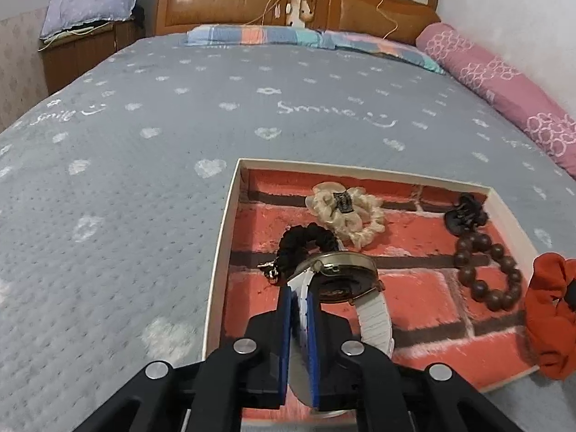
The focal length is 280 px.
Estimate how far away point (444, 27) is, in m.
1.204
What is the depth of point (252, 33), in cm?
105.9
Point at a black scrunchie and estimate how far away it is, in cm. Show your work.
Pixel: (291, 248)
Opposite edges: (275, 260), (329, 230)
Size in pixels = sqrt((329 - 275)**2 + (260 - 230)**2) = 62 px
Real size ~ 5.3 cm
Depth = focal length * real size / size in pixels = 280 * 5.3 / 62 = 23.9 cm
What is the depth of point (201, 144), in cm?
36.9
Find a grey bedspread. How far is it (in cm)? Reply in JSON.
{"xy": [73, 243], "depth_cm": 21.4}
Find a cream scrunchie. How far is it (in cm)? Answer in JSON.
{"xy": [347, 227], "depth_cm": 24.6}
